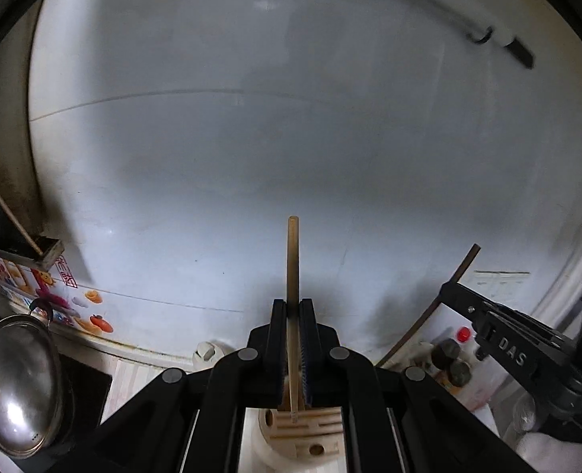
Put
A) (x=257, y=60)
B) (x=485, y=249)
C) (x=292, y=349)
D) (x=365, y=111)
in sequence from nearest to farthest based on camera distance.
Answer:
1. (x=292, y=349)
2. (x=257, y=60)
3. (x=365, y=111)
4. (x=485, y=249)

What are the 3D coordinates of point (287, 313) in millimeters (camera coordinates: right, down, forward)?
(-2, 38, 117)

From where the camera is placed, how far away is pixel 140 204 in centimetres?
21.6

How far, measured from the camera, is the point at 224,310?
1.037ft

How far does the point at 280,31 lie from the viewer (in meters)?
0.138

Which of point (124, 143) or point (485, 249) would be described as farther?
point (485, 249)

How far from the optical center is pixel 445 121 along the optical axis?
17.7cm

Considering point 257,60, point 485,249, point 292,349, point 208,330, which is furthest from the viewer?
point 208,330

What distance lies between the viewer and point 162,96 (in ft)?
0.523

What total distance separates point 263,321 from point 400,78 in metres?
0.333

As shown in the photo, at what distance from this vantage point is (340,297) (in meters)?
0.299

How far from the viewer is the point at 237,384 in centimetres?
6.0

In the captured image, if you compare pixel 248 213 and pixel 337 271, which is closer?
pixel 248 213

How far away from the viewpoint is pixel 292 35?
14.0cm

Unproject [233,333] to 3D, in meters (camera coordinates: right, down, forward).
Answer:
(-0.089, 0.150, 0.348)

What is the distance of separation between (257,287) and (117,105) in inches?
10.01

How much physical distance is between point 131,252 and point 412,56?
1.178 ft

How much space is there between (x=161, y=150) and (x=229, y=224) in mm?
99

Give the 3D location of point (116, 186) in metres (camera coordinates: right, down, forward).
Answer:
(-0.180, -0.053, 0.201)

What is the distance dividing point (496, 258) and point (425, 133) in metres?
0.259

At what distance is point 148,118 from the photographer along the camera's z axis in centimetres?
16.8

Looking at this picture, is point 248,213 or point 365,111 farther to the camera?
point 248,213

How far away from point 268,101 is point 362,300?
258mm
